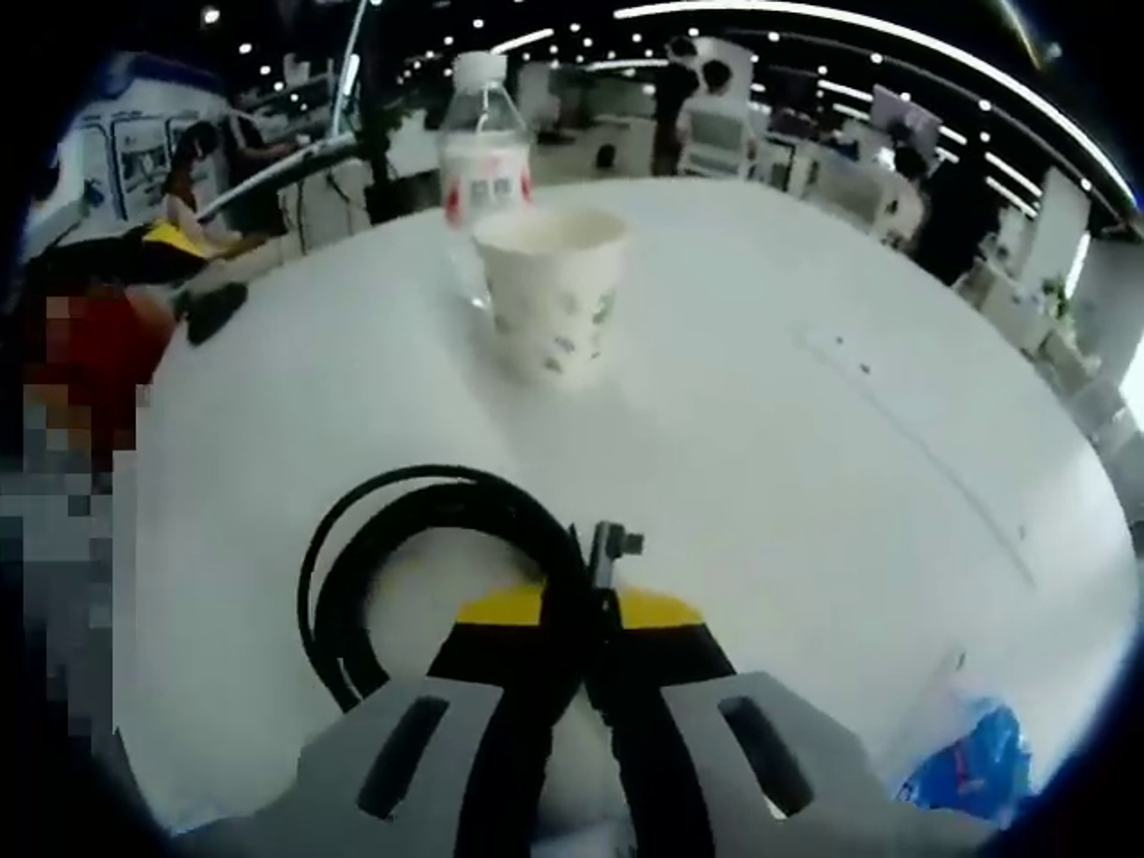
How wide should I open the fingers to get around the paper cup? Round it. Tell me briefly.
6 cm, roughly.
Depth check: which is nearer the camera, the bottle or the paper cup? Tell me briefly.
Pretty sure it's the paper cup.
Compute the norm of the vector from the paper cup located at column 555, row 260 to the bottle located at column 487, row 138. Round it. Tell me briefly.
Straight line: 11 cm.
